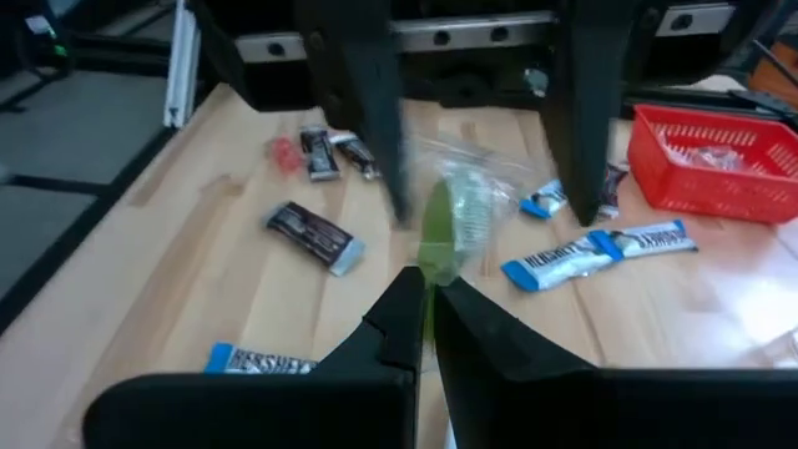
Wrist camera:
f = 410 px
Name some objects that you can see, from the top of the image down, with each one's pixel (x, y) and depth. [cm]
- red wrapped candy: [288, 157], 39.4 cm
- clear plastic bag: [720, 157], 40.9 cm
- red plastic basket: [768, 192], 35.1 cm
- dark brown chocolate bar: [336, 248], 30.4 cm
- blue white chocolate bar: [225, 357], 23.8 cm

